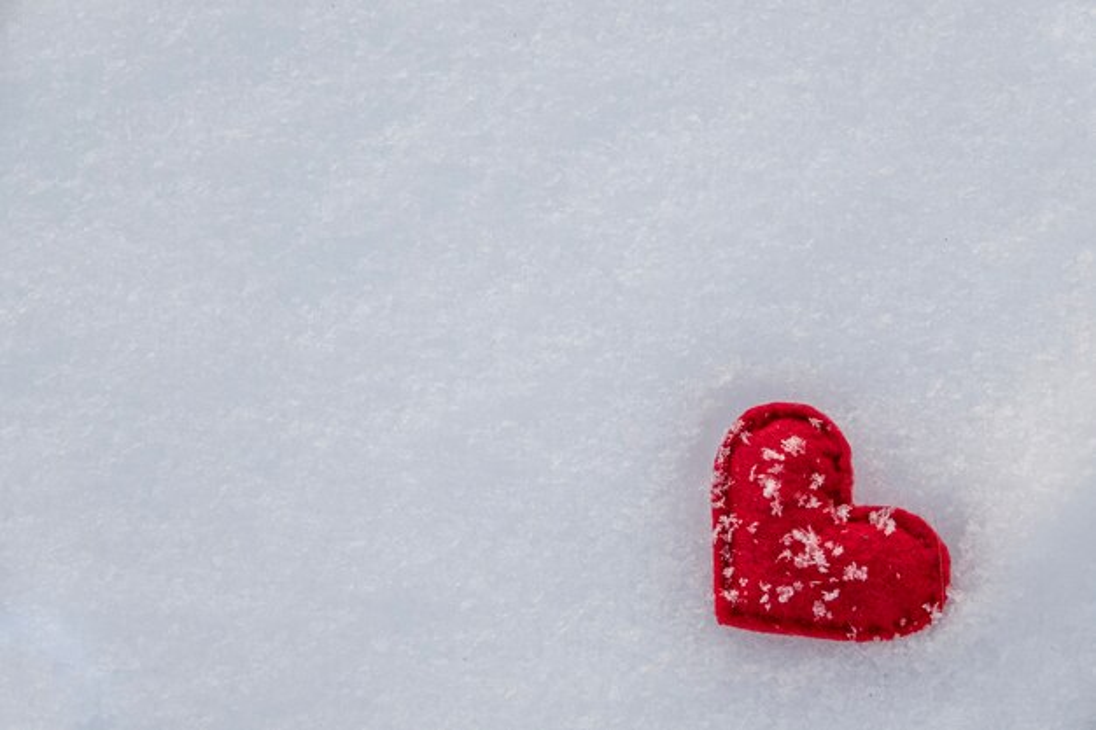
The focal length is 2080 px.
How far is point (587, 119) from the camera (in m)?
0.405
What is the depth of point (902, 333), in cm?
39.9
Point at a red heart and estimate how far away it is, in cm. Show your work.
Pixel: (814, 538)
Edges: (723, 440), (911, 632)
Apparent size = √((911 - 723)² + (632 - 440)²) = 269 px
Real size ≈ 5.0 cm
Distance = focal length × real size / apparent size = 2080 × 5.0 / 269 = 38.7 cm
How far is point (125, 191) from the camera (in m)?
0.409
